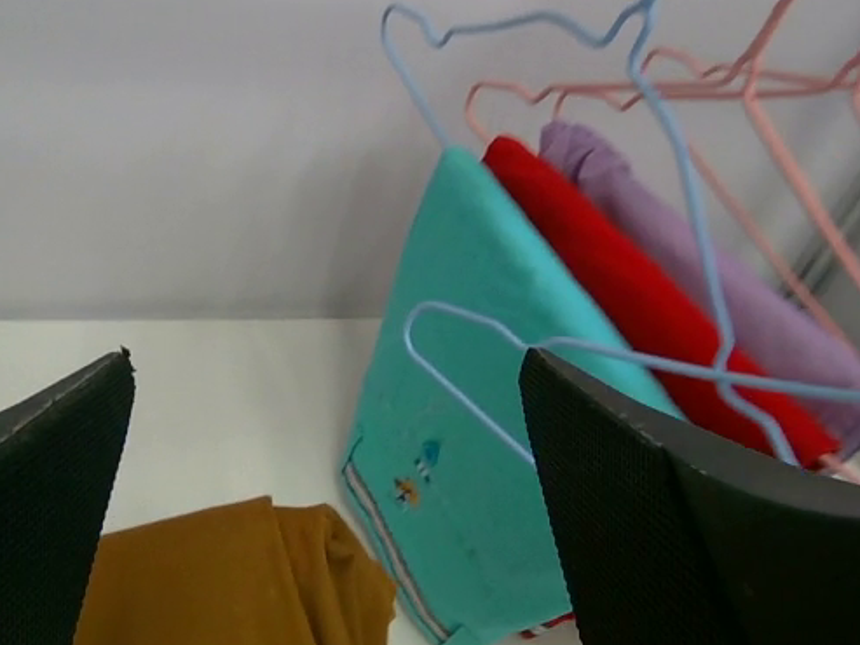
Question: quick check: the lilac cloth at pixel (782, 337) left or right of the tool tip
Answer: Pretty sure it's right.

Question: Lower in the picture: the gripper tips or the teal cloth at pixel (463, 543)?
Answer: The teal cloth at pixel (463, 543) is lower in the picture.

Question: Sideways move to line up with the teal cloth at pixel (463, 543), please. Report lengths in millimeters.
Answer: That's 82 mm right.

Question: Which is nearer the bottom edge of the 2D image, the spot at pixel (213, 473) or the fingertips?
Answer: The spot at pixel (213, 473) is closer to the bottom edge than the fingertips.

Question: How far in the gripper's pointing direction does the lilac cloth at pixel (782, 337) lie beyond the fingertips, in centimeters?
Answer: Close to 11.9 cm.

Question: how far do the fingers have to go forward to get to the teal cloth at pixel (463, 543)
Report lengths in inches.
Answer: The teal cloth at pixel (463, 543) is 2.4 in ahead.

